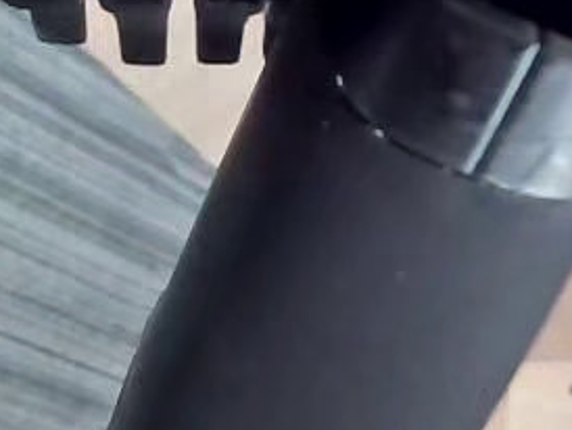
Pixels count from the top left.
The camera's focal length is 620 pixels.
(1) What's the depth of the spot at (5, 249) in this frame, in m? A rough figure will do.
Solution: 0.50 metres
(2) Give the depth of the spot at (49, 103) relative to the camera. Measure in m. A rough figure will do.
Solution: 0.54 metres
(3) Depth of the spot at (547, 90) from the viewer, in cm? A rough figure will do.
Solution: 5 centimetres
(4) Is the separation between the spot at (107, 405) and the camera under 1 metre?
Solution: yes
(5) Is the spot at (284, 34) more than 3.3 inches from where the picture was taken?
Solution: no
